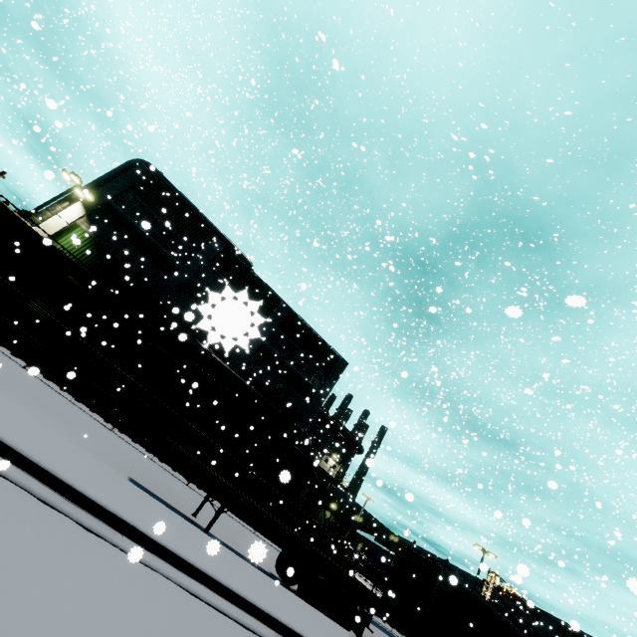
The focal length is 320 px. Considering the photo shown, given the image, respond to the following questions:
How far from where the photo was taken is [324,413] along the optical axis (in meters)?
45.4

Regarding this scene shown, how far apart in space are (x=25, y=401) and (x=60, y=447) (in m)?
5.42

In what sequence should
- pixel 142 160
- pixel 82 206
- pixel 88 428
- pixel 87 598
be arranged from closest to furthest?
pixel 87 598 → pixel 88 428 → pixel 82 206 → pixel 142 160

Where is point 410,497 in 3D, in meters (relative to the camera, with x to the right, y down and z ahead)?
(1.90, 3.69, 6.59)

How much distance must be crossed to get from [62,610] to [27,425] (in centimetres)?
477

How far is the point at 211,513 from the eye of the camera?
45.3 feet

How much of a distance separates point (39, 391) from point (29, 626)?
12.1 metres

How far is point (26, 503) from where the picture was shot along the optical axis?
4.46 metres

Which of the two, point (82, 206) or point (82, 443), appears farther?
point (82, 206)

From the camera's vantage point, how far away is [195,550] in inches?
261

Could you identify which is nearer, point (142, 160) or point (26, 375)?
point (26, 375)

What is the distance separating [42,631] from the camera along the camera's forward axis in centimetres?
278

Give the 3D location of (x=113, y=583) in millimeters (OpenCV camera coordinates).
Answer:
(-2664, 3455, 4148)

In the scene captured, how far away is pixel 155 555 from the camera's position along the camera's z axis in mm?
5609

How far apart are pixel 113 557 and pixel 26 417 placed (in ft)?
13.5

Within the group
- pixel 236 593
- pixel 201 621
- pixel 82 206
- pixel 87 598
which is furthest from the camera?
pixel 82 206

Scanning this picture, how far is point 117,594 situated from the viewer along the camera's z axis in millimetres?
4000

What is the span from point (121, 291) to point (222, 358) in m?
8.88

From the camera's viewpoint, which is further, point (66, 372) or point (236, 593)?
point (66, 372)

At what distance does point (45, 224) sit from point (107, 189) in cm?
493

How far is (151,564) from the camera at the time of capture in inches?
207

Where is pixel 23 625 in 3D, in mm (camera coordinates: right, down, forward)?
(-2506, 2608, 2705)

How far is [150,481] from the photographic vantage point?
39.0ft
